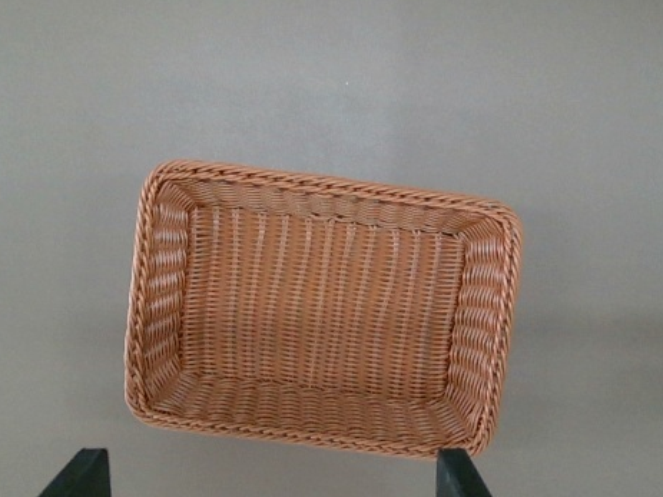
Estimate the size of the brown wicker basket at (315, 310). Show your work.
True size ≈ 34.0 cm
Opposite edges: (131, 288), (508, 334)
Size in the image = √((508 - 131)² + (334 - 288)²) = 380 px
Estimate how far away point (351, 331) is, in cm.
56.0
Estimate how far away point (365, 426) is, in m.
0.524
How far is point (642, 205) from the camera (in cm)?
55.8
